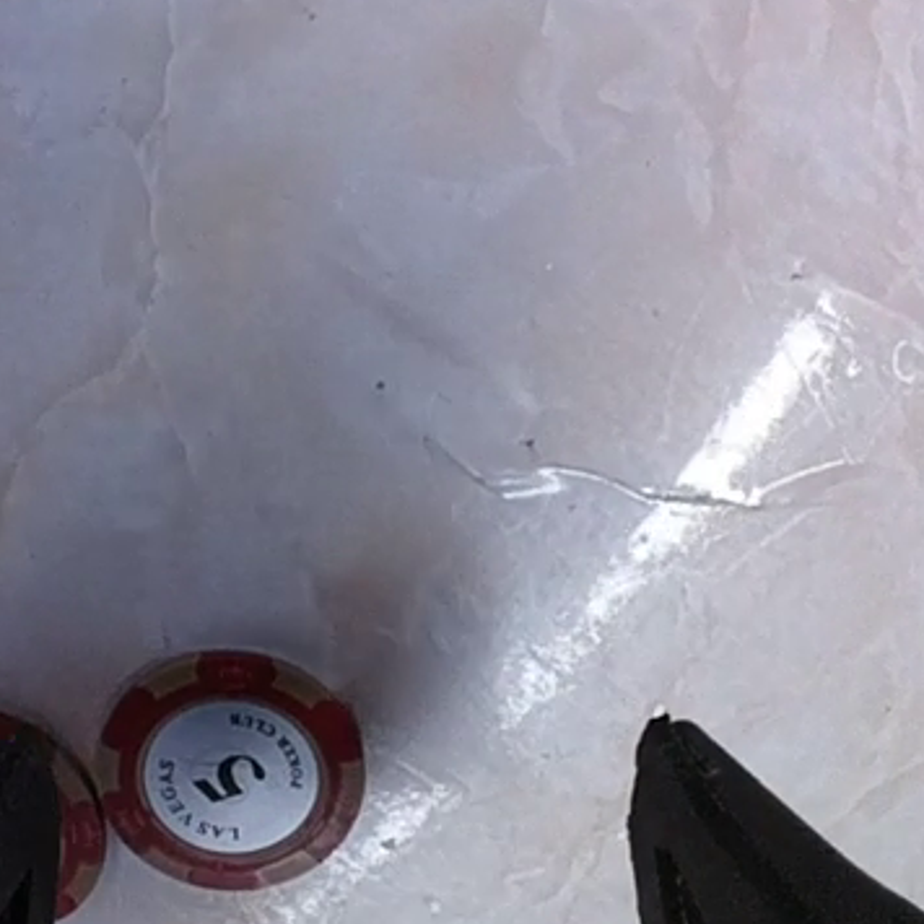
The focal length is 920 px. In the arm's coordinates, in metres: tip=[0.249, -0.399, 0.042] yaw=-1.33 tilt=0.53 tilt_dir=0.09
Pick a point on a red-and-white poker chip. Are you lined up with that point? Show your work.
Red-and-white poker chip: pixel (232, 772)
Spot straight below the gripper: (319, 692)
Error right in the image ≈ -0.013 m
Error up in the image ≈ -0.012 m
Image right, in the arm's axes = (cos(yaw), sin(yaw)) = (cos(-1.33), sin(-1.33)) = (0.238, -0.971)
Image up, in the arm's axes = (-sin(yaw), cos(yaw)) = (0.971, 0.238)
Move = error right × image right + error up × image up = -0.013 × (0.238, -0.971) + (-0.012) × (0.971, 0.238) = (-0.015, 0.010) m
Target = tip + move = (0.249, -0.399) + (-0.015, 0.010) = (0.234, -0.389) m
Length of the move = √((-0.015)² + 0.010²) = 0.018 m
Lined up (within 0.02 m)? 0.018 < 0.02, so yes
